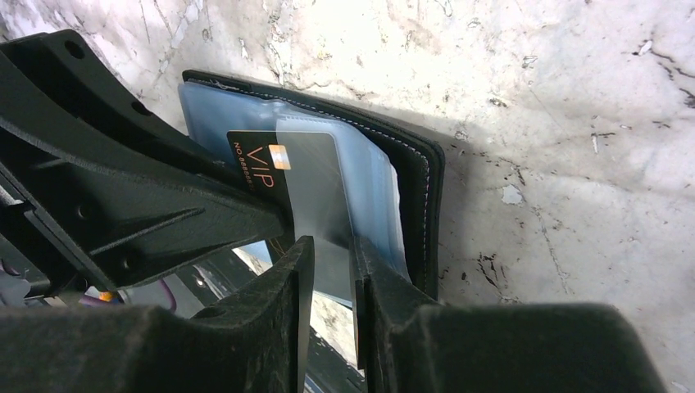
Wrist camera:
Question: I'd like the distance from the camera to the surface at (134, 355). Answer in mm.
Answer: 31 mm

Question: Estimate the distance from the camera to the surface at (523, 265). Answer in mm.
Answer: 111 mm

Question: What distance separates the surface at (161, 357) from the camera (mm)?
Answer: 34 mm

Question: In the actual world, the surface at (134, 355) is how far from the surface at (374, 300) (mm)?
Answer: 58 mm

